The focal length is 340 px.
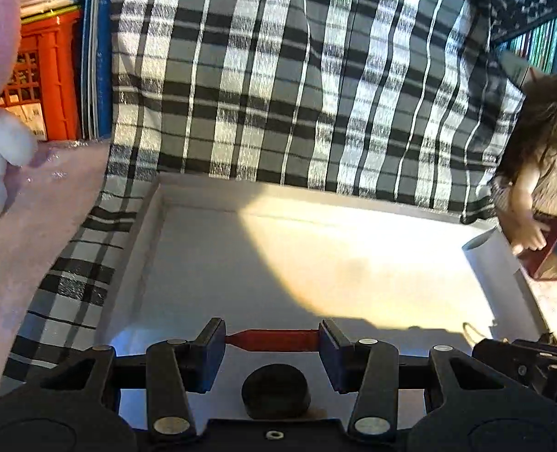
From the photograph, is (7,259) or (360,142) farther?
(360,142)

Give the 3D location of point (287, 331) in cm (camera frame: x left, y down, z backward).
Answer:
(-0.5, 5.6, -17.7)

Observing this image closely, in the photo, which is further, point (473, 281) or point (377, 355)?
point (473, 281)

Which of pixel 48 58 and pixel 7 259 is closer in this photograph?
pixel 7 259

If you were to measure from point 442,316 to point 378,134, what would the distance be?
0.552ft

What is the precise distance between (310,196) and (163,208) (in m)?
0.108

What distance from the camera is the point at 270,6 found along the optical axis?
8.84 inches

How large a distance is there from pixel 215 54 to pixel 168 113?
5.9 centimetres

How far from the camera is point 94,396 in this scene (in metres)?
0.061

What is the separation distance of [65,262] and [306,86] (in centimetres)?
21.9

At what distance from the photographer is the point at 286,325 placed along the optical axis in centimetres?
20.0

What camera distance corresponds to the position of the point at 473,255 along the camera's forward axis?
0.283 meters

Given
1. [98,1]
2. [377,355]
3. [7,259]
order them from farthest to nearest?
[98,1] > [7,259] > [377,355]

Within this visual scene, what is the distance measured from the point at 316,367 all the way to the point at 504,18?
0.335 m

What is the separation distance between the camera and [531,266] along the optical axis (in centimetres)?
28.9

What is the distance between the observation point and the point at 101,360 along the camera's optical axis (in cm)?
7.9

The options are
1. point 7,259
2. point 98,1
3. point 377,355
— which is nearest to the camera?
point 377,355

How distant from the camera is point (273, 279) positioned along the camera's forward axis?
221mm

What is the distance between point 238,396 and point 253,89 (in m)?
0.216

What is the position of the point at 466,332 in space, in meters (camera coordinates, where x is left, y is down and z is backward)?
(-0.141, 0.078, -0.220)

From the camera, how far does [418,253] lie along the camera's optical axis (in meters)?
0.267

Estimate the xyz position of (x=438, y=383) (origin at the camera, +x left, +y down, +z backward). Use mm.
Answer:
(-40, 38, -71)

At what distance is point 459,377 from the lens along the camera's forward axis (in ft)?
0.255
